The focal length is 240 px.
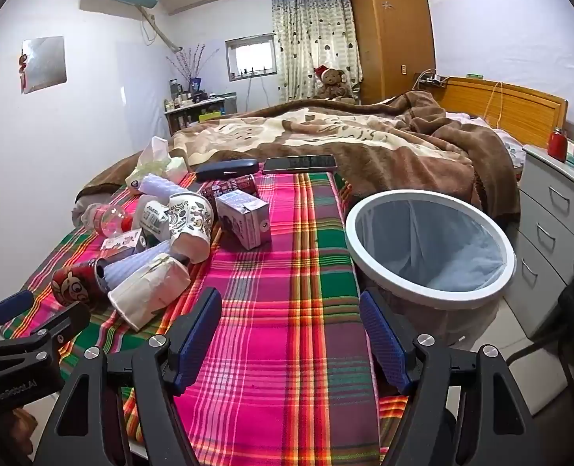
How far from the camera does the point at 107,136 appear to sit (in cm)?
139.4

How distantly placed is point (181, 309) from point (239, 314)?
6.2cm

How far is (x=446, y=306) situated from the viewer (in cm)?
18.4

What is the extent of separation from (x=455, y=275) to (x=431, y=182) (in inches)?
16.64

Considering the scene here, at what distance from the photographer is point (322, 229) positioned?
0.312 m

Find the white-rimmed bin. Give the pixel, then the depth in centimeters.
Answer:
[428,245], 37.7 centimeters

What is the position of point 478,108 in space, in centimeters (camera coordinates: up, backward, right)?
(75.8, -99.1, 117.4)

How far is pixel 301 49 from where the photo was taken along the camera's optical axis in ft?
6.794

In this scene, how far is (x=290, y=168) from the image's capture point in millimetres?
492

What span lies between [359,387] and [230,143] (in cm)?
103.9

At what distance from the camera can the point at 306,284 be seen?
9.26 inches

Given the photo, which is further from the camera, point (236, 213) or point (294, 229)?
point (294, 229)

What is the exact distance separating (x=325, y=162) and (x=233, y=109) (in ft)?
7.795

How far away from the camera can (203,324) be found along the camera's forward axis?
0.089m

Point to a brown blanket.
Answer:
(333, 135)

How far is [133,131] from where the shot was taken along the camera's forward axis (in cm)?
169.9

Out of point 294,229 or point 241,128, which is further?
point 241,128

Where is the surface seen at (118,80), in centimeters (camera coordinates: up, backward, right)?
(127.6, -135.8, -141.7)

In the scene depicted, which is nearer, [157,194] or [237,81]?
[157,194]
